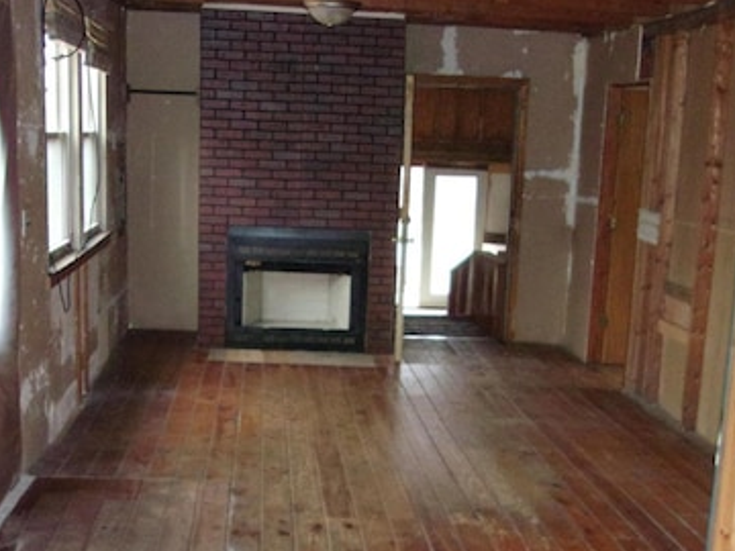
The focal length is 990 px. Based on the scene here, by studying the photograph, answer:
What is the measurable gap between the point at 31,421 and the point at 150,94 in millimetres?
3928

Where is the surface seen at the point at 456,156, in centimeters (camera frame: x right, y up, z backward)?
(105, 141, -1190)

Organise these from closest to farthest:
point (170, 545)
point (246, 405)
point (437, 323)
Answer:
point (170, 545) → point (246, 405) → point (437, 323)

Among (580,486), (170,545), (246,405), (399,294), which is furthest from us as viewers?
(399,294)

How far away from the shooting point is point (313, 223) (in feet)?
24.8

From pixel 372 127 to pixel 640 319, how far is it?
8.07 feet

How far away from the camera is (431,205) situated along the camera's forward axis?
1640 centimetres

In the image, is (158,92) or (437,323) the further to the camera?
(437,323)

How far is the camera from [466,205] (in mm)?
17325

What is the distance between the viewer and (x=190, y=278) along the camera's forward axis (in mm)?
8122

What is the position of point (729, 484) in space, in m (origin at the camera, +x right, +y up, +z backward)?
(1.19, -0.69, -3.21)

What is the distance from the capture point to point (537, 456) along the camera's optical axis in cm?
511

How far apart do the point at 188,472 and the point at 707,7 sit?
151 inches

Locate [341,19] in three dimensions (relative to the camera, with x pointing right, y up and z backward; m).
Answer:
(-0.14, 1.40, -5.55)

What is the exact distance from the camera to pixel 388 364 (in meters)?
7.23

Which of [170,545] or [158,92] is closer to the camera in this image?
[170,545]

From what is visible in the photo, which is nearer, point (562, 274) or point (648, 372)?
point (648, 372)

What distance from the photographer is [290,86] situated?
293 inches

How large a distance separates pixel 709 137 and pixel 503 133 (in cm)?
651

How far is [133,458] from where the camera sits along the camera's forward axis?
4.81 meters

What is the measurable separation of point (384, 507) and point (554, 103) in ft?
15.2

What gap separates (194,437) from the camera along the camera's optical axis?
5.19 m

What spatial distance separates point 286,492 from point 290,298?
131 inches
